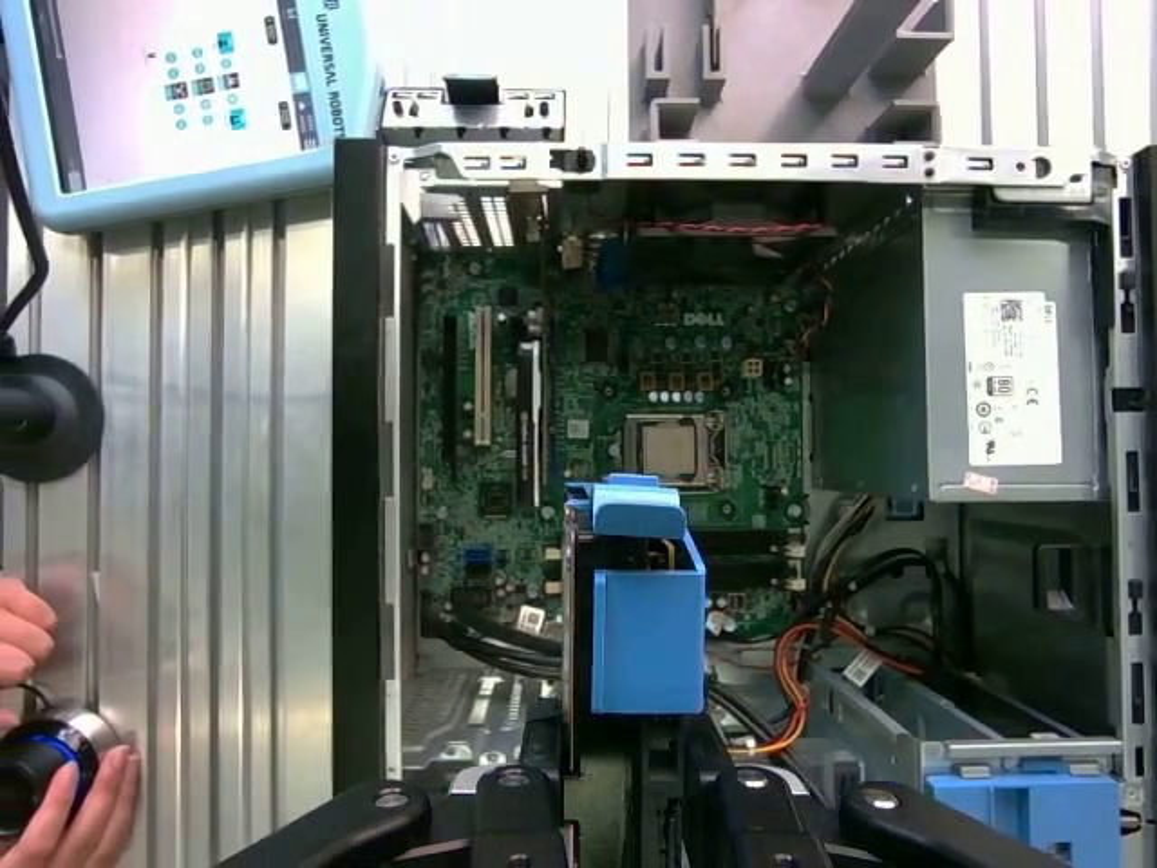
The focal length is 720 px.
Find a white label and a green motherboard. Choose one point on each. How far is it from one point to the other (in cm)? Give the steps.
White label: pixel (1009, 326), depth ≈ 31.8 cm
Green motherboard: pixel (575, 375), depth ≈ 45.2 cm
Offset across the image ≈ 19.6 cm
Depth offset = 45.2 − 31.8 = 13.4 cm
Straight-line distance = √(offset across the image² + depth offset²) = √(19.6² + 13.4²) = 23.7 cm
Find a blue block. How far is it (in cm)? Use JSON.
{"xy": [1067, 814], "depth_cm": 30.1}
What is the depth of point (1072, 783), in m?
0.30
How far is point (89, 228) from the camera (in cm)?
44.7
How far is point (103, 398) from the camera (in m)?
0.46
